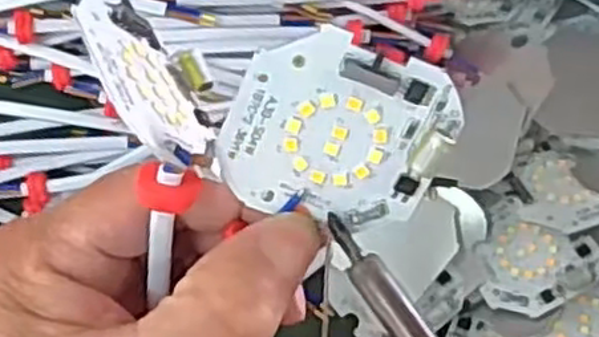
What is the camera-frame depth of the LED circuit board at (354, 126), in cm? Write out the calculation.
Opposite edges: (217, 131), (462, 129)
True span across the line of sight ≈ 5.3 cm
Apparent span = sqrt((462 - 217)^2 + (131 - 129)^2) = 245 px
Focal length ≈ 890 px
Distance from the camera = focal length * true span / apparent span = 890 * 5.3 / 245 = 19.3 cm
